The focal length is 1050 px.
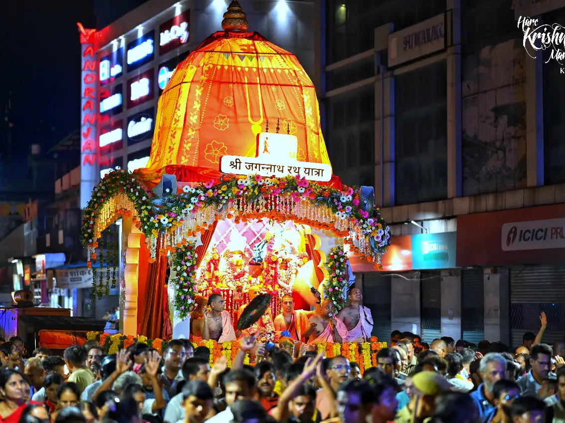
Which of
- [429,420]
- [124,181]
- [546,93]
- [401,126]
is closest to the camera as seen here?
[429,420]

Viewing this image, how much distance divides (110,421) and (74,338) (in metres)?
16.3

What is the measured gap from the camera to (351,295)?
2069 centimetres

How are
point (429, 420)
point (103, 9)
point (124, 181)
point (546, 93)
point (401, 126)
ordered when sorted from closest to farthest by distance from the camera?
point (429, 420)
point (124, 181)
point (546, 93)
point (401, 126)
point (103, 9)

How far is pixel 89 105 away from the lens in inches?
2160

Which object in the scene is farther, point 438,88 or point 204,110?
point 438,88

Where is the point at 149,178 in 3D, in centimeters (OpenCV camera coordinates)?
(-266, -66, 2093)

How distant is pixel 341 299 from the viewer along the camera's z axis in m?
21.1

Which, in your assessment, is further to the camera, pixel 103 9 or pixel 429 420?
pixel 103 9

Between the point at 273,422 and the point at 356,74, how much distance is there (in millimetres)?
28813

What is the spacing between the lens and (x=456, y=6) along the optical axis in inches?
1186

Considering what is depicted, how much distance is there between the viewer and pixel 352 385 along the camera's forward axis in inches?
312

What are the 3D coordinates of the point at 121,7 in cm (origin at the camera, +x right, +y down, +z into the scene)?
(-907, -1151, 5897)

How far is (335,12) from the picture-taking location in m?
36.8

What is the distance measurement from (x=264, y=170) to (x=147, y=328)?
172 inches

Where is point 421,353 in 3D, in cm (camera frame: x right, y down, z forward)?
(173, 176, 1296)

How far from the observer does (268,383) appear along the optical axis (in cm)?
998

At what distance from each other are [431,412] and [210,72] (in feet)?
49.5

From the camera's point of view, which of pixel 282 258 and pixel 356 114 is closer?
pixel 282 258

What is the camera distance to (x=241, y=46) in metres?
22.7

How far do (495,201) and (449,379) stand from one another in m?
17.2

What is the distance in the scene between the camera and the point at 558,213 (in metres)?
25.2

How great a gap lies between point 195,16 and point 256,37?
2260 centimetres
